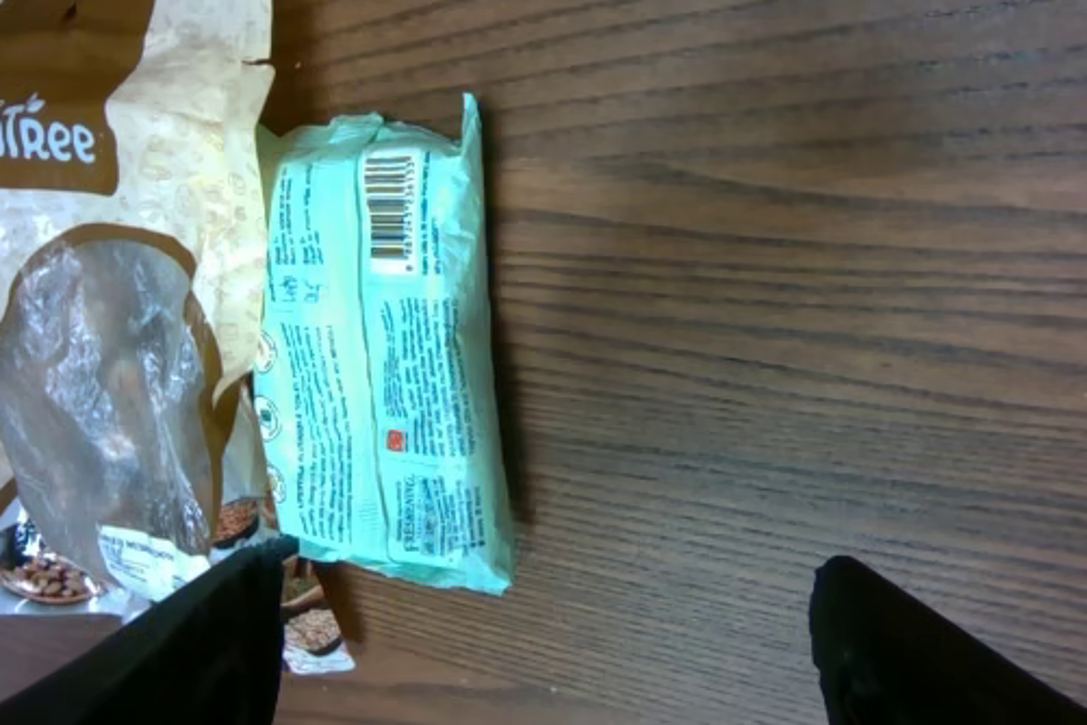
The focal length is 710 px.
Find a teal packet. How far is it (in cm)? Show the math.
Pixel: (376, 359)
Endpoints: (355, 118), (392, 577)
Span in pixels = √((392 - 355)² + (577 - 118)²) = 460 px
Real span ≈ 12.1 cm
Distance from the camera = focal length · real span / span in pixels = 710 · 12.1 / 460 = 18.7 cm
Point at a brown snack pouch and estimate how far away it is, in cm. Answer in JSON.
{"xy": [72, 109], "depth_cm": 18.0}
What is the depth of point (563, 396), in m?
0.19
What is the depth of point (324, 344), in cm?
18.0
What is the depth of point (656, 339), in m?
0.17
